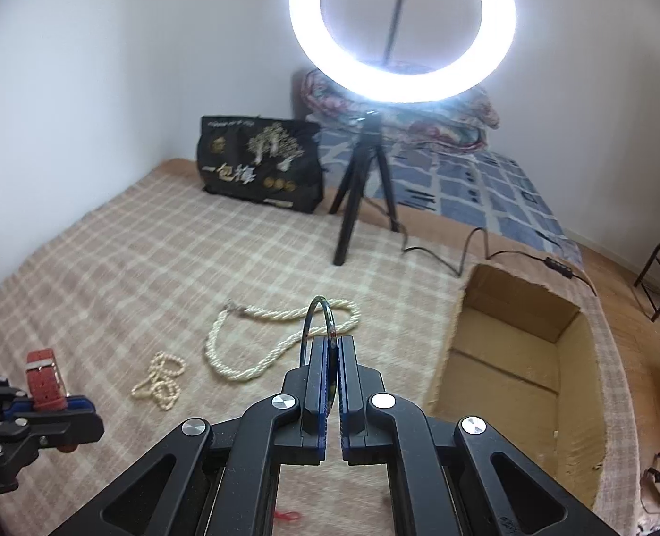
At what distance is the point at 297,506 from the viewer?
6.13 inches

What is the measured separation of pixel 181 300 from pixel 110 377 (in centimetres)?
12.2

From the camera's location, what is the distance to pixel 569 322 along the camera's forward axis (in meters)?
0.262

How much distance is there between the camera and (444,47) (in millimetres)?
232

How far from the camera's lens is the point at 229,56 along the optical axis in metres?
0.621

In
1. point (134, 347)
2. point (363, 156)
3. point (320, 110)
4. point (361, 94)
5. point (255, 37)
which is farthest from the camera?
point (320, 110)

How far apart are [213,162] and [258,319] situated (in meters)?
0.327

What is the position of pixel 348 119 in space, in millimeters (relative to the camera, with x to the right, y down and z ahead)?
(70, -567, 1004)

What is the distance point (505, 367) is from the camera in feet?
0.841

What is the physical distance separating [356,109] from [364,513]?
44.28 inches

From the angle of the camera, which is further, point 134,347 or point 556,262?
point 556,262

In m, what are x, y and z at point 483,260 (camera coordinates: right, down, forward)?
(0.243, -0.013, 0.417)

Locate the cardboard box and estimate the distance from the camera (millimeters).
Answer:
(518,360), 262 millimeters

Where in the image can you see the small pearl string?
(159,380)

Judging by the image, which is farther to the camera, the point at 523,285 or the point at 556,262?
the point at 556,262

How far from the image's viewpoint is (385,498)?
0.163m

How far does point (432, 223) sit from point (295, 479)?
0.444 m

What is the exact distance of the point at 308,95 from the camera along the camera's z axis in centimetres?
97.2

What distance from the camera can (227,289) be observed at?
319mm
